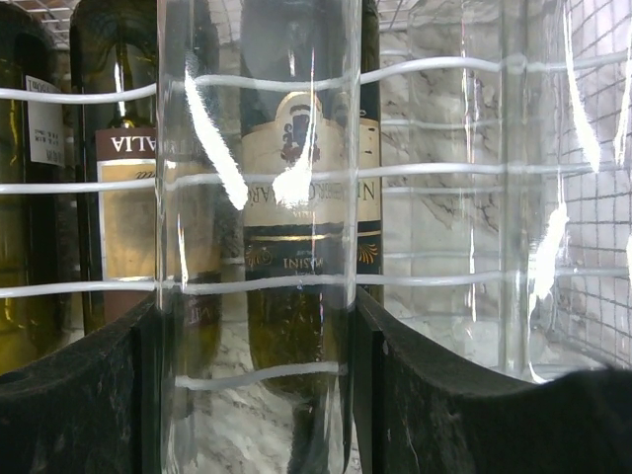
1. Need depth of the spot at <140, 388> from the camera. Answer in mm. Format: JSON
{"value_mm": 94}
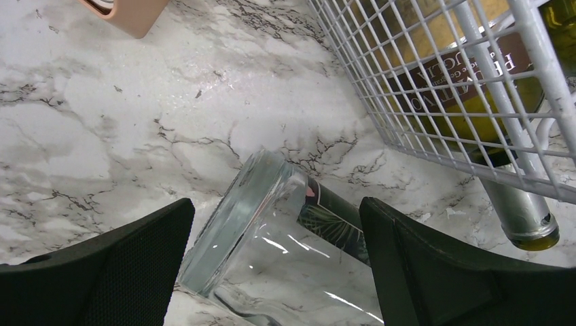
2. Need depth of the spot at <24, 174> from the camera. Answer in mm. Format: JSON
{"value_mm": 208}
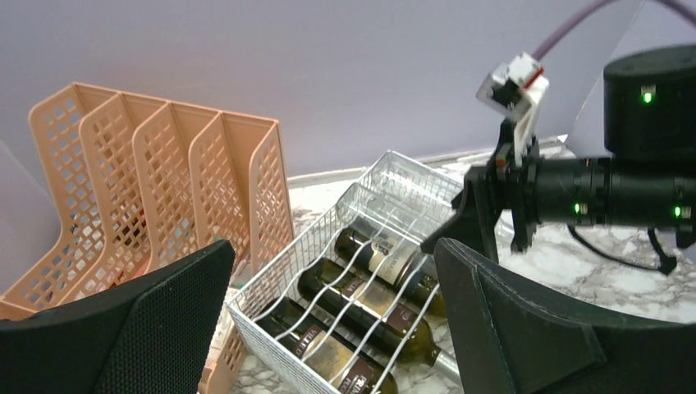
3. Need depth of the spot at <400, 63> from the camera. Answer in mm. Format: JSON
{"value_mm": 666}
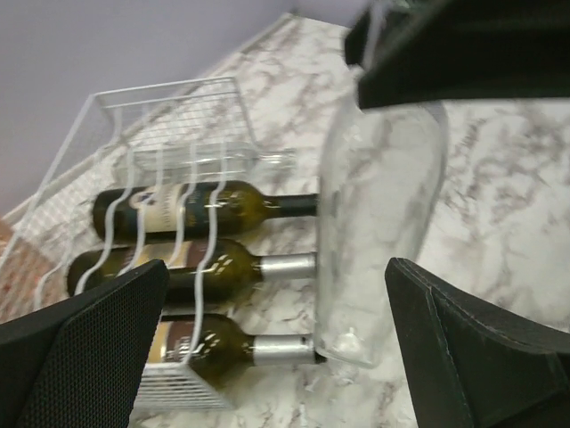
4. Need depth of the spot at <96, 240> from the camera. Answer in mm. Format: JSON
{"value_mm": 564}
